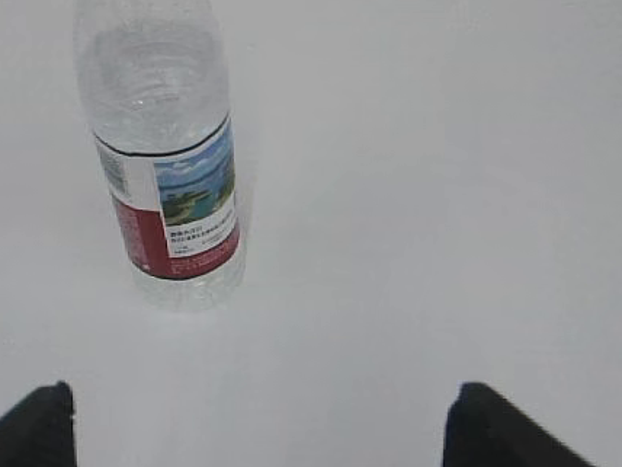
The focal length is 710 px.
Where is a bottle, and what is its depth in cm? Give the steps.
Location: (150, 67)
Edges: (92, 128), (228, 115)
Size in the image = √((228 - 92)² + (128 - 115)²) = 137 px
Physical size ≈ 5.8 cm
Depth = focal length · physical size / size in the image = 710 · 5.8 / 137 = 30.1 cm
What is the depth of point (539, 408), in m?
0.356
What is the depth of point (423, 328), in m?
0.385
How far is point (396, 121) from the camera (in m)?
0.484
